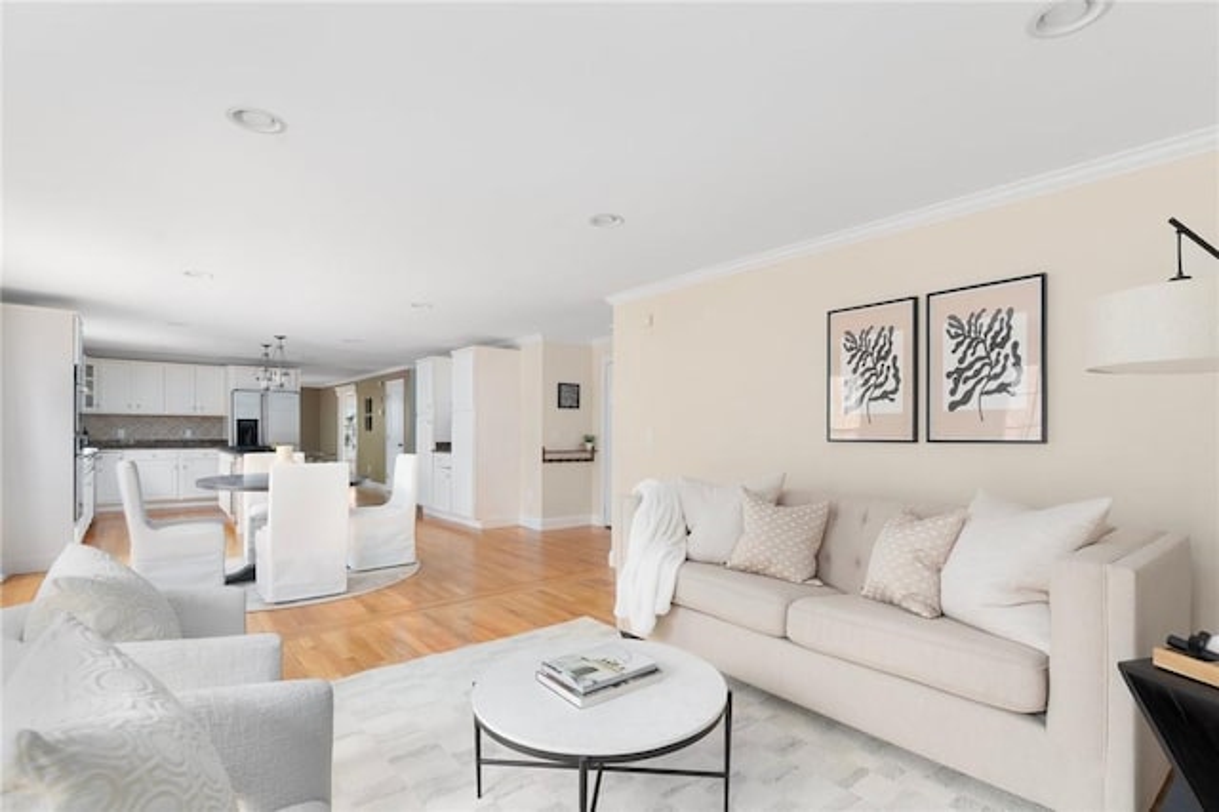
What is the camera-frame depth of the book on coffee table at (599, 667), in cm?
206.1
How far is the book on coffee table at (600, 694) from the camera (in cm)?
197.1
